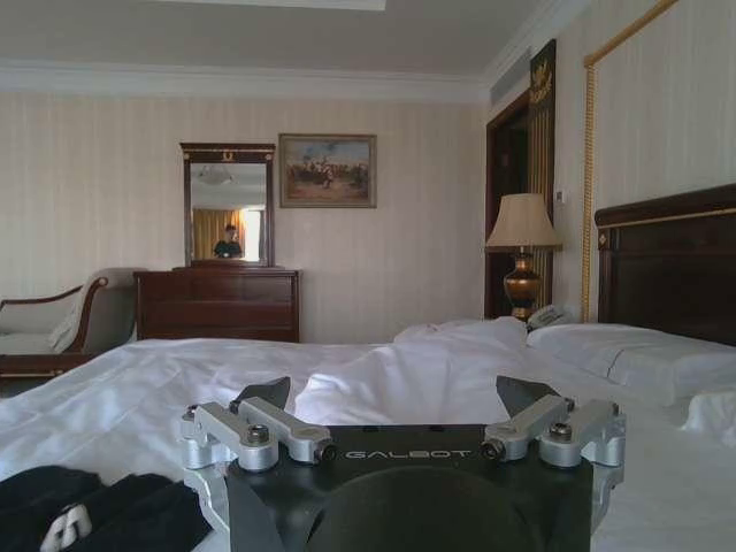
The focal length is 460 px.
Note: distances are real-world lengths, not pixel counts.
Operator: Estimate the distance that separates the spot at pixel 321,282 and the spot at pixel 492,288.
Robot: About 141.9 cm.
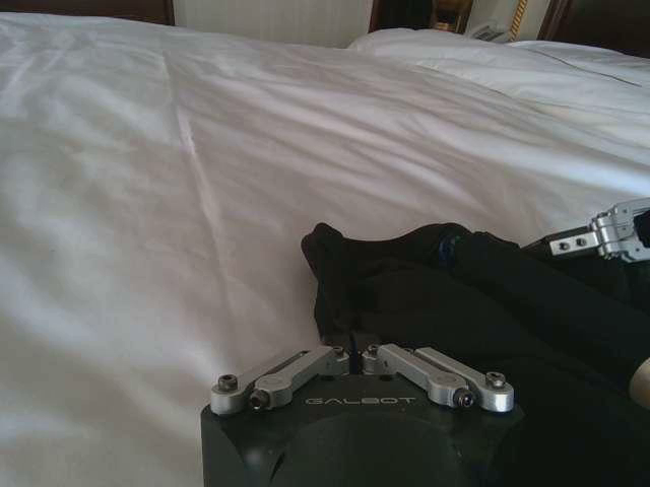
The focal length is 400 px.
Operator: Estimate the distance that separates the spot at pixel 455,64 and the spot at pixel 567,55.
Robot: About 64.6 cm.
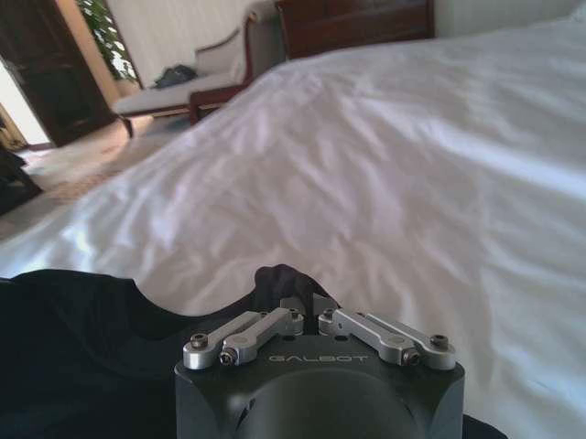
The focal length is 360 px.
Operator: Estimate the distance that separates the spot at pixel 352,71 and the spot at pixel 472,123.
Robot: About 62.6 cm.
